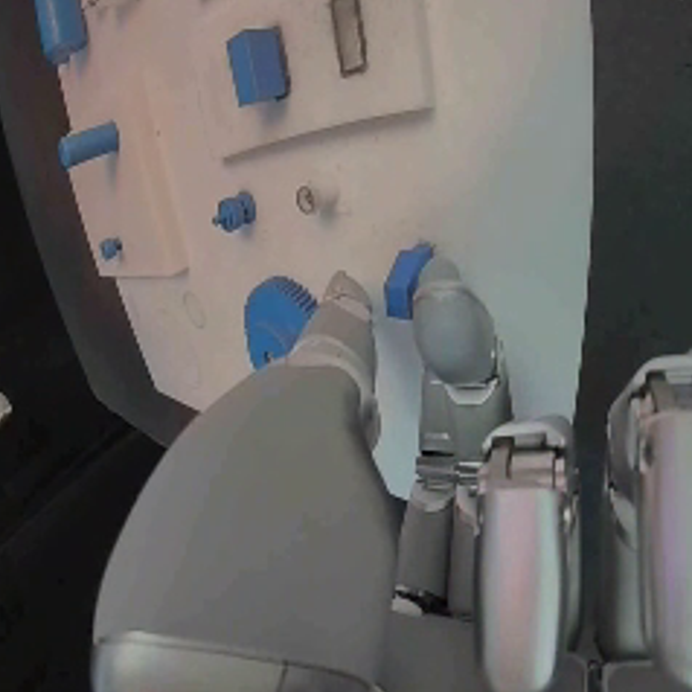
**Question:** What is the depth value of the point at (597, 82)?
**Answer:** ~9.8 cm.

**Question:** What's the depth of the point at (327, 187) in this frame?
**Answer:** ~17.0 cm.

**Question:** How far back from the lens is the point at (600, 411)?
**Answer:** ~13.6 cm.

**Question:** For this image, is the point at (332, 149) less than 8 cm away from the camera? Reply YES or NO.
**Answer:** NO.

**Question:** What is the distance between the point at (597, 82) and the point at (600, 411), measured point to point?
**Answer:** ~9.8 cm.

**Question:** I'm wondering how far the point at (187, 103) is from the point at (327, 187).
**Answer:** ~9.7 cm.

**Question:** Along the viewing direction, how far away is the point at (196, 271)?
**Answer:** ~25.5 cm.

